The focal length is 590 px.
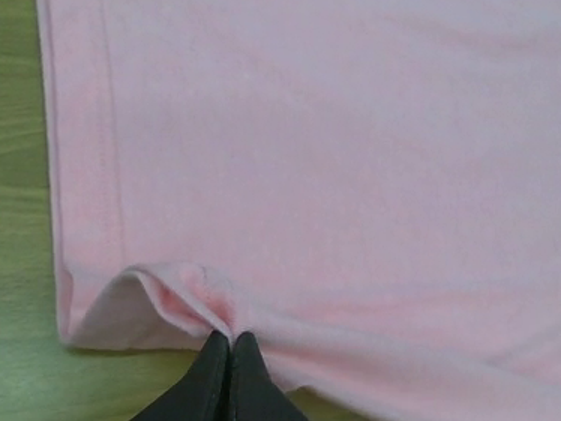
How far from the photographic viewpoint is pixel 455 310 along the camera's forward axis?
0.269 metres

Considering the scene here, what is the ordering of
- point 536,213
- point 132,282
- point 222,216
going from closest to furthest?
point 132,282 < point 222,216 < point 536,213

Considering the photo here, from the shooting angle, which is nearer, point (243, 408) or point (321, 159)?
point (243, 408)

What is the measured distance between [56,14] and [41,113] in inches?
1.83

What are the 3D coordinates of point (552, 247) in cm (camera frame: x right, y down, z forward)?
(13.6, 1.9, 29.8)

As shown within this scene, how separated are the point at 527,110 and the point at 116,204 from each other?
0.220 metres

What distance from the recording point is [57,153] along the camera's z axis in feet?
0.771

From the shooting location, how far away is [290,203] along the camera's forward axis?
0.854 feet

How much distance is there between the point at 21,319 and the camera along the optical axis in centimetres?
21.1

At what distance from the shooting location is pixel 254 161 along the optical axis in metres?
0.261

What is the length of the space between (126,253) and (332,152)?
0.344 ft

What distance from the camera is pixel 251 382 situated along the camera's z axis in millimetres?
103

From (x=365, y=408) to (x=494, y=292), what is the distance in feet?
0.285

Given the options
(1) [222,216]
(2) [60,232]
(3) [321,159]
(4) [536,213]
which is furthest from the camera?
(4) [536,213]

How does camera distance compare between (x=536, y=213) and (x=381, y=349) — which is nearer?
(x=381, y=349)

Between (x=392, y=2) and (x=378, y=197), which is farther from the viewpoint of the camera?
(x=392, y=2)

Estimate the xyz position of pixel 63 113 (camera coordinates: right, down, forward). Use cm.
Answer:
(-8.9, -3.9, 24.1)

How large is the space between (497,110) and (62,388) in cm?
24.9

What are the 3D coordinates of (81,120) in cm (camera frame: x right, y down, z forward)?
(-8.2, -3.7, 24.3)

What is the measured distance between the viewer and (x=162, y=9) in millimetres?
271

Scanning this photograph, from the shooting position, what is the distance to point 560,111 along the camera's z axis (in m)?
0.328

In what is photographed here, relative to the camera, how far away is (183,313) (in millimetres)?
184

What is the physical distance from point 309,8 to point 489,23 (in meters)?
0.105
